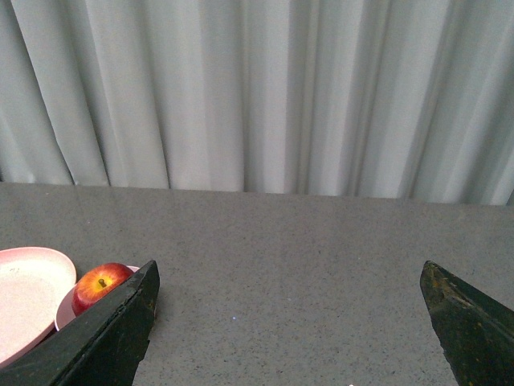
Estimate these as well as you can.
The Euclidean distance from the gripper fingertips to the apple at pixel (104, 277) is 34.0 centimeters.
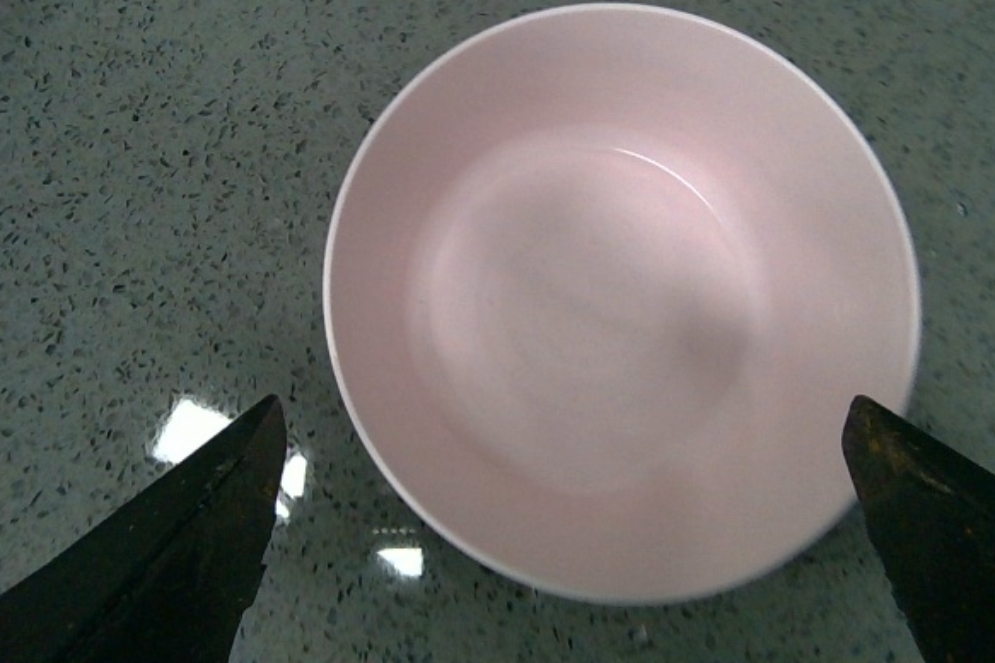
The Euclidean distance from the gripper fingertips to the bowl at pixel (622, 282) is 8.3 centimeters.
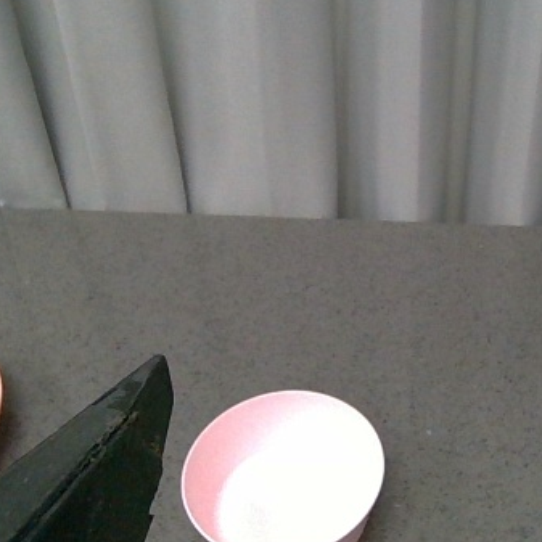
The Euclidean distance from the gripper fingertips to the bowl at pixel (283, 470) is 37.4 centimeters.
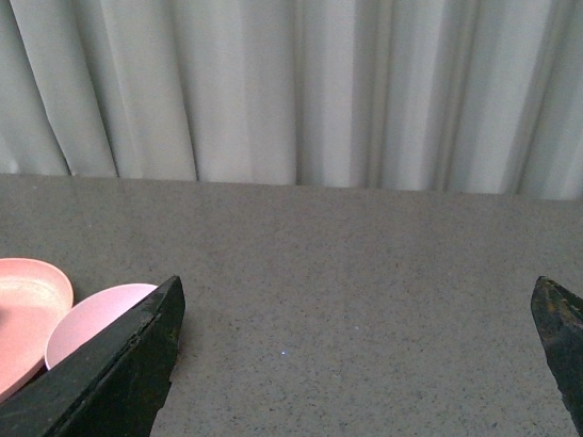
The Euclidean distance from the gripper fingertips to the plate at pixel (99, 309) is 42.5 centimeters.
